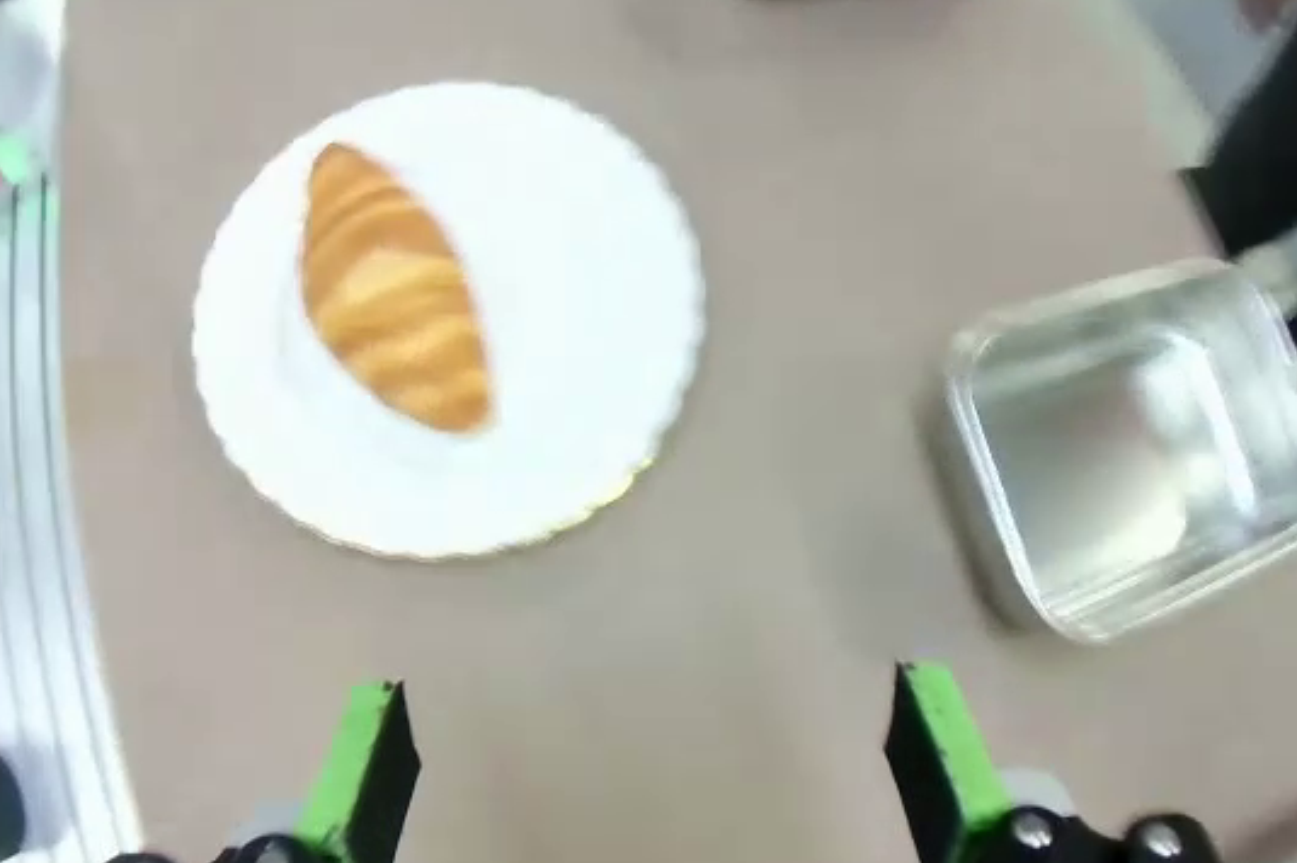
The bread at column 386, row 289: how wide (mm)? 64 millimetres
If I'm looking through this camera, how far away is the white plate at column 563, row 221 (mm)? 384 millimetres
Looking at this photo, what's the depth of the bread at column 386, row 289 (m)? 0.333 metres
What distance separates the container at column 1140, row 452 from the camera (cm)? 35.6 centimetres
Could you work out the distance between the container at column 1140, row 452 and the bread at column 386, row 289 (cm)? 34.3 centimetres
